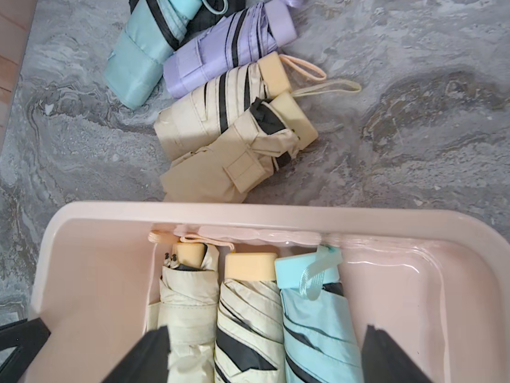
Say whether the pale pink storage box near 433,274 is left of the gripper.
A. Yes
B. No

B

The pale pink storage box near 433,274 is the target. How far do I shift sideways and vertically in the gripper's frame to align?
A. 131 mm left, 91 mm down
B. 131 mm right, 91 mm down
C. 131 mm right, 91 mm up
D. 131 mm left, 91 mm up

B

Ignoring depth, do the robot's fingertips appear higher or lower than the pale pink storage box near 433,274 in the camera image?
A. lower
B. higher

A

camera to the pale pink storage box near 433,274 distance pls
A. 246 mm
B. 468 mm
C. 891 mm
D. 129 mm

A

